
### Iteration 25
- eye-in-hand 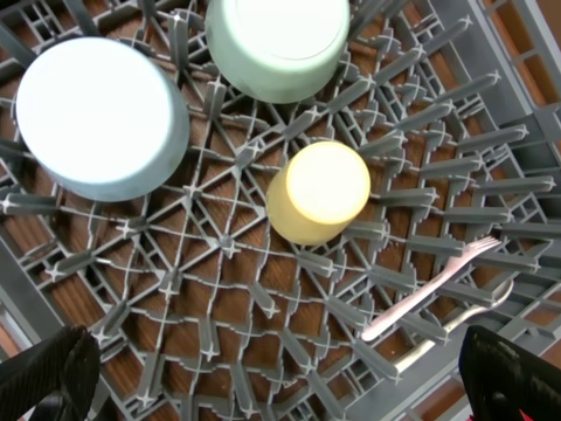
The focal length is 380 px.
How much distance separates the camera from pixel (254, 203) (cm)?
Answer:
35.5 cm.
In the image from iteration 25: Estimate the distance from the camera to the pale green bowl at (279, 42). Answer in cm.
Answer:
27.4 cm.
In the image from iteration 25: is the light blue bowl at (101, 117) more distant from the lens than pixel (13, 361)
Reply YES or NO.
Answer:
YES.

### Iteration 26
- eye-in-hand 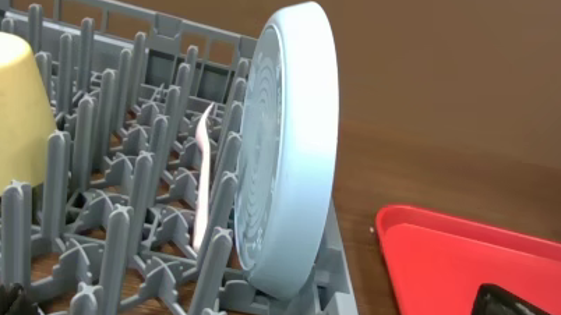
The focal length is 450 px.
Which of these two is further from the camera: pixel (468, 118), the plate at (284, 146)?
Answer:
Pixel (468, 118).
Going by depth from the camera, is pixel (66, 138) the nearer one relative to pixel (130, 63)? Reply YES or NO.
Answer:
YES.
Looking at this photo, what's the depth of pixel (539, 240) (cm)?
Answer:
48.7 cm.
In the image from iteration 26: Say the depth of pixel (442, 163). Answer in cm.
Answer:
61.8 cm.
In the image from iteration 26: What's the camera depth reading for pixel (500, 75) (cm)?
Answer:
64.3 cm.
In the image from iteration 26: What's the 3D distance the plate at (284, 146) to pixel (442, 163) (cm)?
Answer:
46.4 cm.
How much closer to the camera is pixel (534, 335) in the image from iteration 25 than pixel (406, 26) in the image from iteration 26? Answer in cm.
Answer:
26.8 cm.
